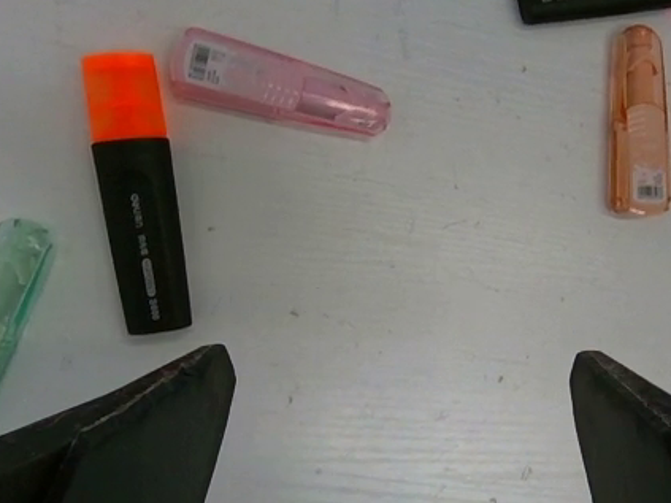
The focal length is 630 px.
Q: How long is the orange-capped highlighter located at (640, 119), measured along its longest visible side, in centimetres? Return JSON.
A: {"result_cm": 8.5}
Q: what is distance of the orange-capped highlighter located at (640, 119) to the camera
Report lengths in centimetres. Return JSON.
A: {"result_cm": 27.5}
Q: Not the length, the width: how wide is the orange-capped highlighter located at (640, 119), in centimetres? Return JSON.
A: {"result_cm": 2.5}
Q: Depth of the orange cap located at (121, 80) from the viewer, in centimetres? Return JSON.
A: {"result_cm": 22.6}
Q: The orange cap located at (121, 80) width, in centimetres? Return JSON.
A: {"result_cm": 2.5}
